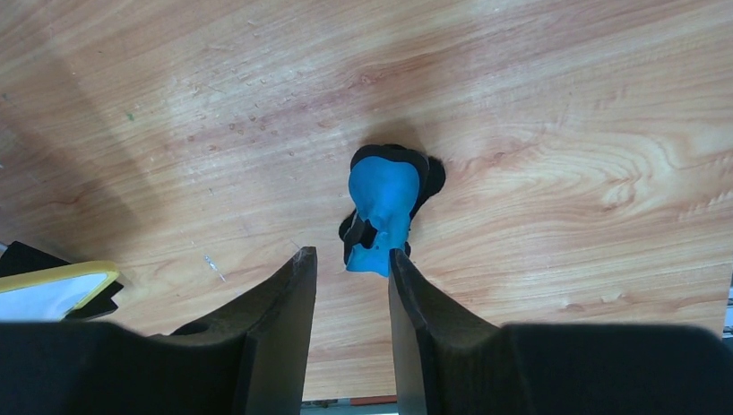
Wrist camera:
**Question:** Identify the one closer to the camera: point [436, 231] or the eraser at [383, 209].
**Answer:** The eraser at [383, 209]

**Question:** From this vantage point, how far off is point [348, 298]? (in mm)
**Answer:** Approx. 258 millimeters

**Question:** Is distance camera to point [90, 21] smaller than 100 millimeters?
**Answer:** No

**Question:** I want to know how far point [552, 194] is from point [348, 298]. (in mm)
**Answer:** Approx. 142 millimeters

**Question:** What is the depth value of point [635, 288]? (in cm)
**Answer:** Approx. 21.8 centimeters

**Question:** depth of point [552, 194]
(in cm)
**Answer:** Approx. 18.9 centimeters

